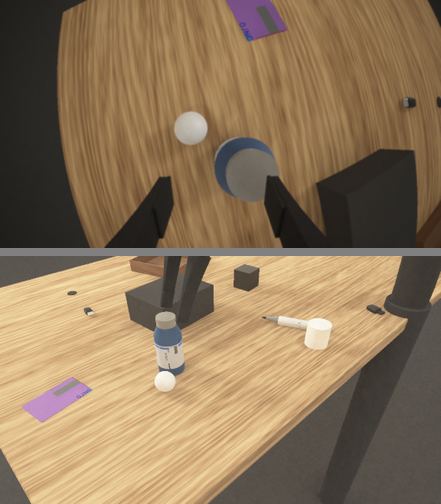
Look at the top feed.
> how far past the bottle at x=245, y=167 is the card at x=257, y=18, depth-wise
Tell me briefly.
I'd say 4.2 inches.
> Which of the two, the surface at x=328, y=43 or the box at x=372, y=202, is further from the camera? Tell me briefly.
The surface at x=328, y=43 lies farther out.
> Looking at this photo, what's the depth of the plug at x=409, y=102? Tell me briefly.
About 8.2 inches from the camera.
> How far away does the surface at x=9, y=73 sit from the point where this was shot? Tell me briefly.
The surface at x=9, y=73 sits about 37.7 inches away.
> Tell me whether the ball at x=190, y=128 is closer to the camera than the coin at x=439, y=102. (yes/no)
yes
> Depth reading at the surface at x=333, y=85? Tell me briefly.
8.4 inches or so.
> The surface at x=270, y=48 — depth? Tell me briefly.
Close to 8.5 inches.
